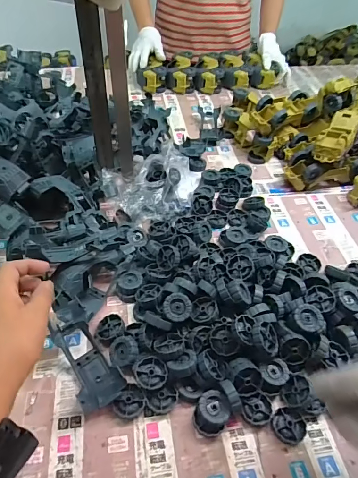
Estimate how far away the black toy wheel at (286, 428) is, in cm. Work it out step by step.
Edge pixels: (288, 407), (288, 445)
True size ≈ 4.5 cm
Apparent size = 445 - 407 = 38 px
Focal length ≈ 350 px
Distance = focal length * true size / apparent size = 350 * 4.5 / 38 = 41.4 cm
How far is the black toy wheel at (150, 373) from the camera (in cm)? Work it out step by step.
Edge pixels: (133, 373), (168, 373)
True size ≈ 4.4 cm
Apparent size = 168 - 133 = 35 px
Distance = focal length * true size / apparent size = 350 * 4.4 / 35 = 44.0 cm
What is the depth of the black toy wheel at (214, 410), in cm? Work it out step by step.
Edge pixels: (212, 389), (212, 436)
True size ≈ 5.6 cm
Apparent size = 436 - 389 = 47 px
Distance = focal length * true size / apparent size = 350 * 5.6 / 47 = 41.7 cm
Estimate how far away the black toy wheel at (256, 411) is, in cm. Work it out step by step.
Edge pixels: (258, 391), (257, 427)
True size ≈ 4.3 cm
Apparent size = sqrt((258 - 257)^2 + (427 - 391)^2) = 36 px
Distance = focal length * true size / apparent size = 350 * 4.3 / 36 = 41.8 cm
